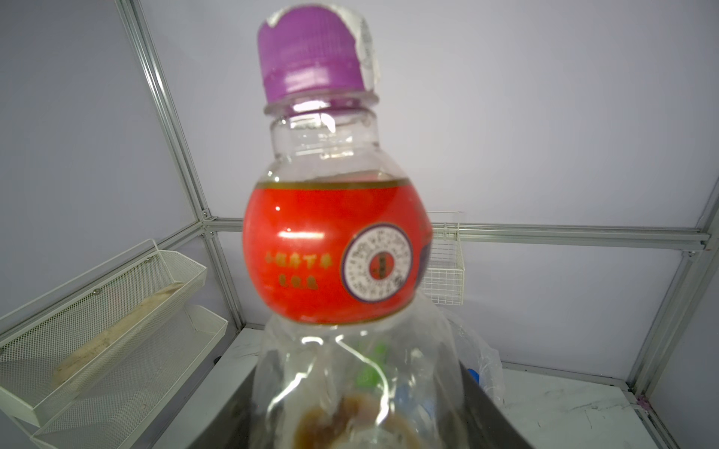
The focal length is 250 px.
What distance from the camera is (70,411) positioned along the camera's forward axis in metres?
0.491

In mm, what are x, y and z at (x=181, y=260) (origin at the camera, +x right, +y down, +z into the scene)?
(-434, 102, 631)

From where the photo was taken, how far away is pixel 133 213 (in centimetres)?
61.9

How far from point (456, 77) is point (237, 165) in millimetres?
576

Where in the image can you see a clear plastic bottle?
[335,253]

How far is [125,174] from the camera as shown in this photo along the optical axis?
60.3cm

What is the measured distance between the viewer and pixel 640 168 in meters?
0.471

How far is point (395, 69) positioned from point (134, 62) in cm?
63.3

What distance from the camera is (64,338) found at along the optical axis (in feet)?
1.568

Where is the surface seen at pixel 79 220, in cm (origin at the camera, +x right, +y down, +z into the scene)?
(-57.3, 0.6, 52.6)

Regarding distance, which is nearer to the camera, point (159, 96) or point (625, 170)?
point (625, 170)

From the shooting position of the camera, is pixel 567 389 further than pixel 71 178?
Yes

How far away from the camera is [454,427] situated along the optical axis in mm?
65

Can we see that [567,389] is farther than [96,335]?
Yes

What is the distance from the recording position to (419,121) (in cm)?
53.7

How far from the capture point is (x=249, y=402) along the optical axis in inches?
2.72

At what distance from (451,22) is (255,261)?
564 mm

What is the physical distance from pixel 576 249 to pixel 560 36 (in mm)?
403
